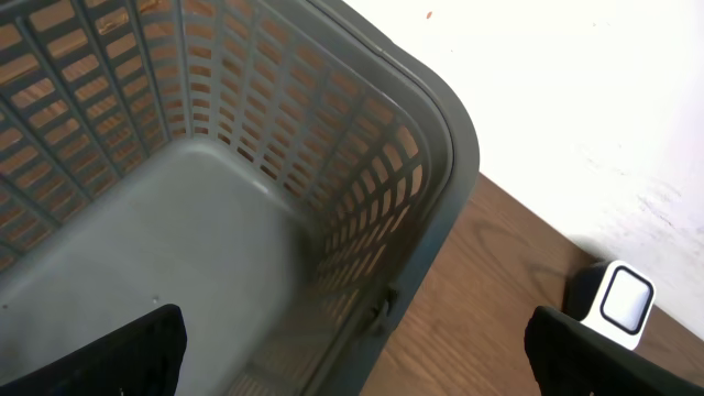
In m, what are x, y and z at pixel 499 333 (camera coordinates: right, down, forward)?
(0.212, 0.196, 0.516)

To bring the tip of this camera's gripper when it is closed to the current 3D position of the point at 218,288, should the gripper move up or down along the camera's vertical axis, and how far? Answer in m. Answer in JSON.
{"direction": "down", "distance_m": 0.069}

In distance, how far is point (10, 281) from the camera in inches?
12.94

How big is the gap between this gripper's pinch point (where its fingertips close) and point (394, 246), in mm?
145

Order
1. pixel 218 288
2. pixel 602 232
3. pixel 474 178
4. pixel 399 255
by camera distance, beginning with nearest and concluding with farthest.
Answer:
pixel 399 255, pixel 474 178, pixel 218 288, pixel 602 232

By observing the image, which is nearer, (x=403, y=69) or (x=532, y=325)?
(x=532, y=325)

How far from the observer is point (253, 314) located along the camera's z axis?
0.41 m

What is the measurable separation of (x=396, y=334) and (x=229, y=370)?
208mm

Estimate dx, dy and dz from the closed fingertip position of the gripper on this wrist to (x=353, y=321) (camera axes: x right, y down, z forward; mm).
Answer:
(1, 38, 111)

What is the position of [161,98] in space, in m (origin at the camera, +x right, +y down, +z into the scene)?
(-0.203, -0.106, 0.374)

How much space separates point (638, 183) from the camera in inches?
19.70

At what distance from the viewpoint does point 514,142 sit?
559 millimetres

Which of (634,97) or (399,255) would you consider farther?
(634,97)

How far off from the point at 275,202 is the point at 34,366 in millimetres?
280

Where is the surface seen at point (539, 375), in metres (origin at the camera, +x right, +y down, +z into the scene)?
(0.047, 0.045, 0.089)

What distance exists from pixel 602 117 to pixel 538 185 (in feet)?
0.52

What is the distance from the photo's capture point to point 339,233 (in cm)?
41.8

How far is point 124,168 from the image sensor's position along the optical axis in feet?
1.27

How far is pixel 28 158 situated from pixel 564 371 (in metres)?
0.37

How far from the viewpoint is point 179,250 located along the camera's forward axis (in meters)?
0.41

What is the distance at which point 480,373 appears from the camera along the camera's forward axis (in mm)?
482

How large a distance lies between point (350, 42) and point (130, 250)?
0.32m

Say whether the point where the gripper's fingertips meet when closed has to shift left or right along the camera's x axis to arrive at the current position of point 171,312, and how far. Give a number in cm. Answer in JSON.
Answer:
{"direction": "left", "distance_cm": 4.5}

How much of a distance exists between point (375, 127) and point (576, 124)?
0.34m

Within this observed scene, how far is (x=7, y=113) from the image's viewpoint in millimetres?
244

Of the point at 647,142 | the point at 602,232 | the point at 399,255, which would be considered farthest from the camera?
the point at 602,232

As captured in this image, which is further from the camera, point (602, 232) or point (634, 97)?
point (602, 232)
